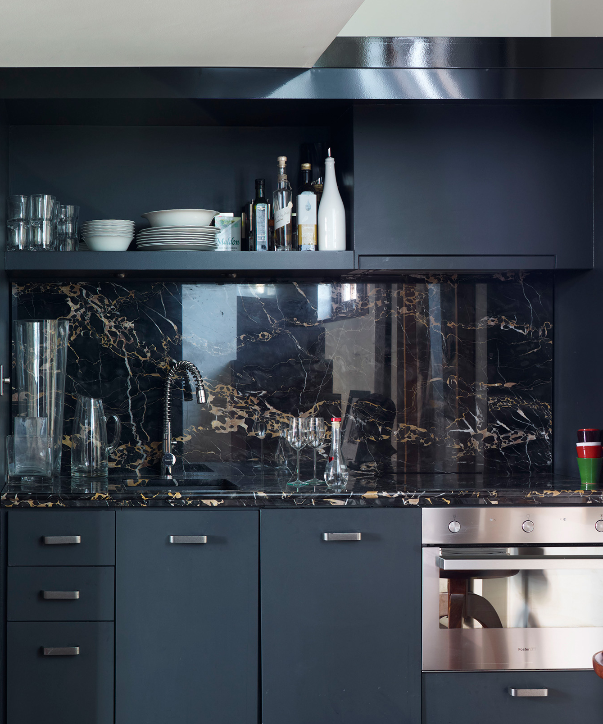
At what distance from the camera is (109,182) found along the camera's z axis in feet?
10.8

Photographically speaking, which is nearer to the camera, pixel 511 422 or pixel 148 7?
pixel 148 7

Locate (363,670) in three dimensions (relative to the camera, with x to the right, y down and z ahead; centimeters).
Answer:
(20, 98, 267)

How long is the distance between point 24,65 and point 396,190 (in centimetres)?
129

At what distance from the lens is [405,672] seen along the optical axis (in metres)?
2.68

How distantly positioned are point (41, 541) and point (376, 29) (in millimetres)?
2412

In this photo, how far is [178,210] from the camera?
3030mm

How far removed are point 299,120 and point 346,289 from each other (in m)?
0.66

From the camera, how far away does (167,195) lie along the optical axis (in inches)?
131

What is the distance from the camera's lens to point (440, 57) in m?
2.86

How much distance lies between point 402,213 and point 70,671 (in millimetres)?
1885

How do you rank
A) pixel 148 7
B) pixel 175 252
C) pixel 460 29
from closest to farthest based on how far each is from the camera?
1. pixel 148 7
2. pixel 175 252
3. pixel 460 29

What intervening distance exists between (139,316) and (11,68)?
3.21 feet

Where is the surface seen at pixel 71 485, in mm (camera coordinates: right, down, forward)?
(-779, 420, 2883)

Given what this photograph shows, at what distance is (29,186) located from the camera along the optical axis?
10.8 feet

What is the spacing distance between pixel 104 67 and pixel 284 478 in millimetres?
1529

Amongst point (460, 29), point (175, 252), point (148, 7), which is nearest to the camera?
point (148, 7)

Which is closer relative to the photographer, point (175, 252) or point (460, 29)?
point (175, 252)

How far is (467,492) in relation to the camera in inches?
107

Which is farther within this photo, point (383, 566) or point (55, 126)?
point (55, 126)

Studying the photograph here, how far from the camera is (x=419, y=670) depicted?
269 cm

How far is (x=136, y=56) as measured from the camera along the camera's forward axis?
8.86ft

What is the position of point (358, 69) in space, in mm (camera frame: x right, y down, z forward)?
(189, -965, 2851)
